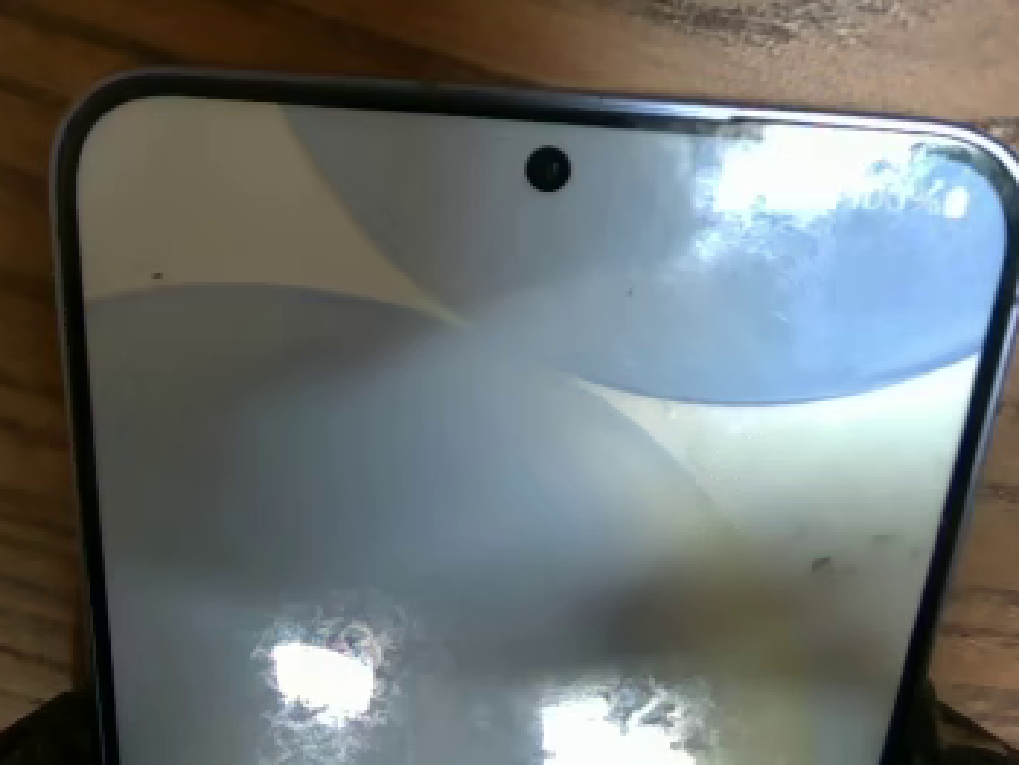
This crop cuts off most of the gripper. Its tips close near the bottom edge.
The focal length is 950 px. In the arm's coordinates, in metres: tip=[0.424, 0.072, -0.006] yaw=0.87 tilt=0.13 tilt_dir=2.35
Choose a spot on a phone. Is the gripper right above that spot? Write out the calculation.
Phone: pixel (540, 359)
Where the gripper would land: (502, 743)
Error right in the image ≈ 0.002 m
Error up in the image ≈ 0.042 m
Image right, in the arm's axes = (cos(yaw), sin(yaw)) = (cos(0.87), sin(0.87)) = (0.645, 0.764)
Image up, in the arm's axes = (-sin(yaw), cos(yaw)) = (-0.764, 0.645)
Move = error right × image right + error up × image up = 0.002 × (0.645, 0.764) + 0.042 × (-0.764, 0.645) = (-0.031, 0.029) m
Target = tip + move = (0.424, 0.072) + (-0.031, 0.029) = (0.393, 0.101) m
Length of the move = √((-0.031)² + 0.029²) = 0.042 m
Lined up (within 0.02 m)? 0.042 ≥ 0.02, so no
